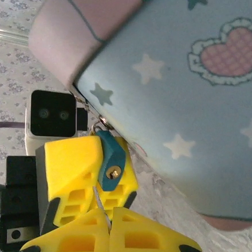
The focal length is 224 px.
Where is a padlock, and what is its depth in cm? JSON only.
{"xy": [109, 160], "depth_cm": 11.0}
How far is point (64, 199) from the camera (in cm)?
12.0
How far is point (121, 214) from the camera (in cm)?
8.5
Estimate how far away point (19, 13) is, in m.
0.694
